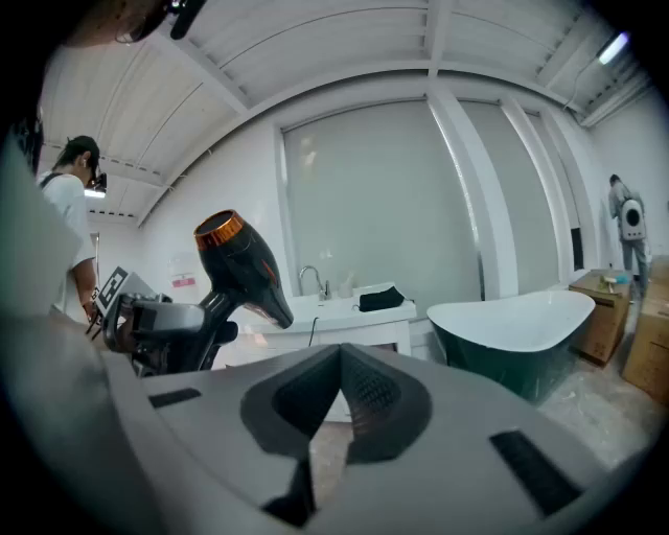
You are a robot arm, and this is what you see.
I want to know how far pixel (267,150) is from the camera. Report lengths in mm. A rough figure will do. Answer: 1253
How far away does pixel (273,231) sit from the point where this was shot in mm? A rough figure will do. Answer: 1220
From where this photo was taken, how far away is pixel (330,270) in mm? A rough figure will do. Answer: 1289
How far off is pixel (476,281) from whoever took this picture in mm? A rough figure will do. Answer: 1056
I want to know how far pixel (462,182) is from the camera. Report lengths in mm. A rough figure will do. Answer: 1029
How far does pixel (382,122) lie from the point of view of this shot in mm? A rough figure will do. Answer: 1164
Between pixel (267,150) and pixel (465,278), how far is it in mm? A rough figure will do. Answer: 2109
